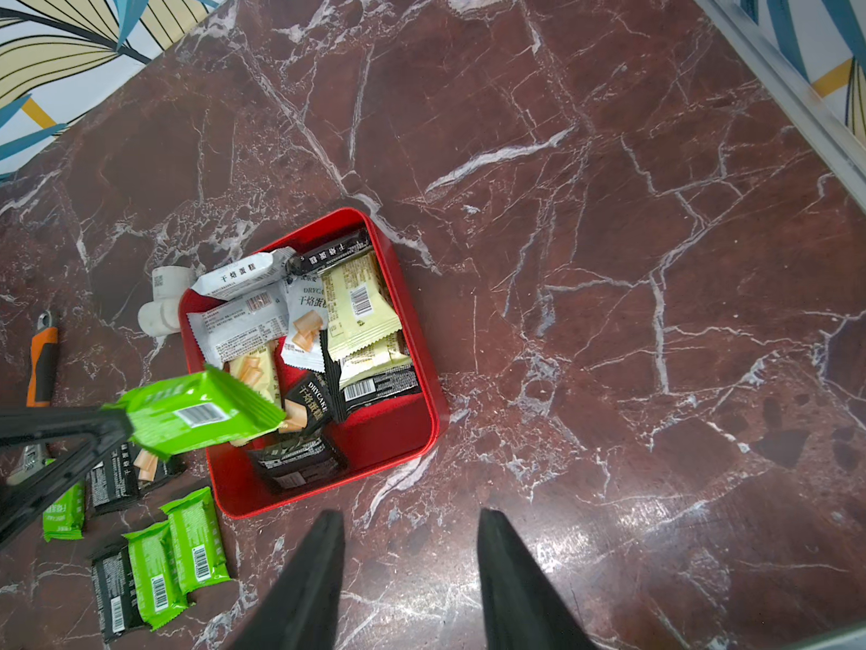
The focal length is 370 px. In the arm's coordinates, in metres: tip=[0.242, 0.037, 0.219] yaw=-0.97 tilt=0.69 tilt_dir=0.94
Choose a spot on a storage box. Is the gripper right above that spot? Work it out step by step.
Storage box: at (374, 441)
Spot straight below the gripper: (479, 436)
Gap right in the image ≈ -0.087 m
Gap up in the image ≈ -0.007 m
Image right, in the arm's axes = (cos(yaw), sin(yaw)) = (cos(-0.97), sin(-0.97)) = (0.565, -0.825)
Image up, in the arm's axes = (-sin(yaw), cos(yaw)) = (0.825, 0.565)
Move = gap right · image right + gap up · image up = -0.087 · (0.565, -0.825) + (-0.007) · (0.825, 0.565) = (-0.055, 0.068) m
Target = tip + move = (0.242, 0.037) + (-0.055, 0.068) = (0.187, 0.105) m
Distance to move = √((-0.055)² + 0.068²) = 0.087 m
Lined up (within 0.02 m)? 0.087 ≥ 0.02, so no
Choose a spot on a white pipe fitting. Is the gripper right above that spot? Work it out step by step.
White pipe fitting: at (162, 304)
Spot straight below the gripper: (479, 436)
Gap right in the image ≈ -0.295 m
Gap up in the image ≈ 0.106 m
Image right, in the arm's axes = (cos(yaw), sin(yaw)) = (cos(-0.97), sin(-0.97)) = (0.565, -0.825)
Image up, in the arm's axes = (-sin(yaw), cos(yaw)) = (0.825, 0.565)
Move = gap right · image right + gap up · image up = -0.295 · (0.565, -0.825) + 0.106 · (0.825, 0.565) = (-0.079, 0.303) m
Target = tip + move = (0.242, 0.037) + (-0.079, 0.303) = (0.163, 0.340) m
Distance to move = √((-0.079)² + 0.303²) = 0.313 m
Lined up (within 0.02 m)? 0.313 ≥ 0.02, so no
